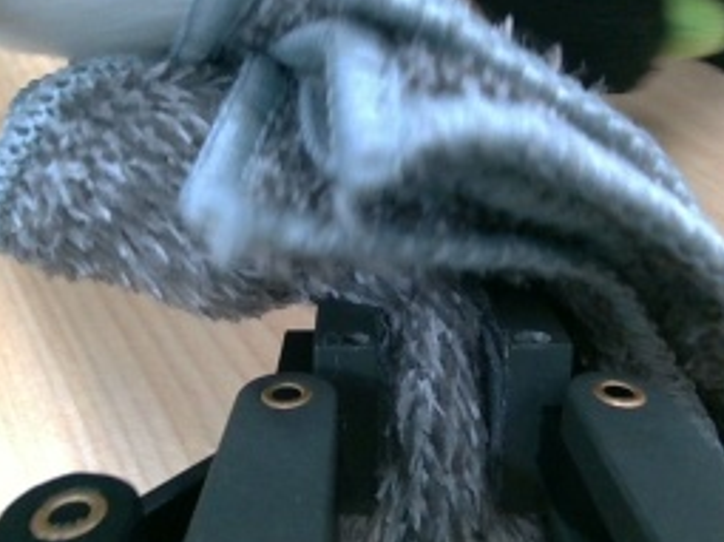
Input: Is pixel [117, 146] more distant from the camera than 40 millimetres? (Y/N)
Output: Y
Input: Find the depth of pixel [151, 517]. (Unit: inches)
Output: 2.5 inches
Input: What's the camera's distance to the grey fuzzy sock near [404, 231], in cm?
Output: 7.6 centimetres
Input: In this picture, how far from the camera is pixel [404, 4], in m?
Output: 0.070 metres
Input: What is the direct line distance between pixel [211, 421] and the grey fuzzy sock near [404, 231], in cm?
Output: 10.6 centimetres
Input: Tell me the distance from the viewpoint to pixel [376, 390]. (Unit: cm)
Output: 7.6 centimetres
